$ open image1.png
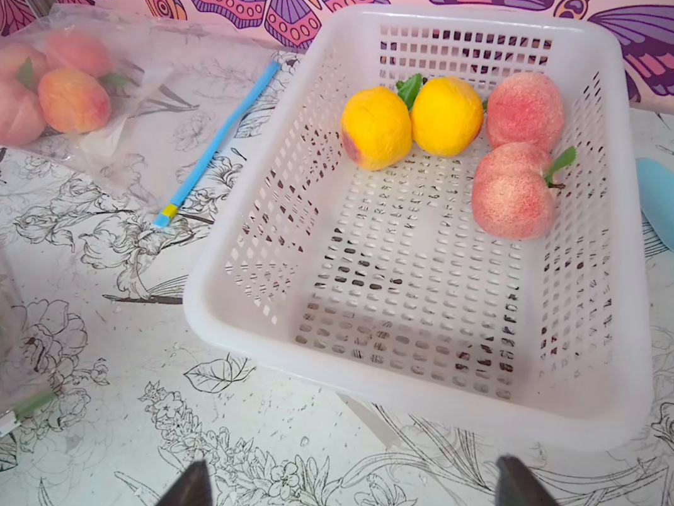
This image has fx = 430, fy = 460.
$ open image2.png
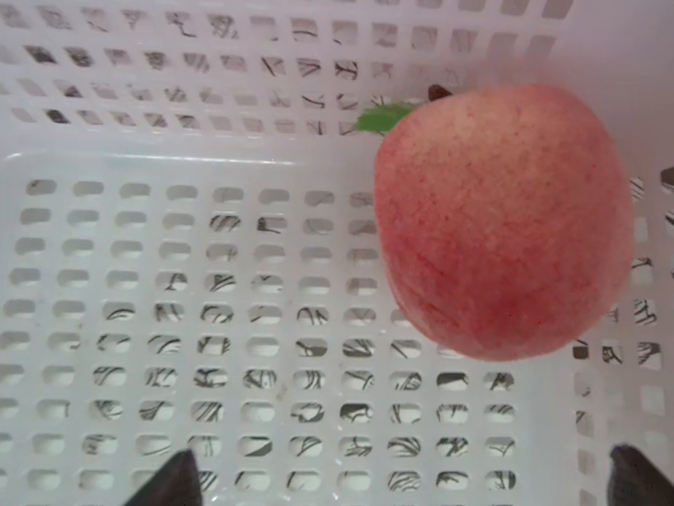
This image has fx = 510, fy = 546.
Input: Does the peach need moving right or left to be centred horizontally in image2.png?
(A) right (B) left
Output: B
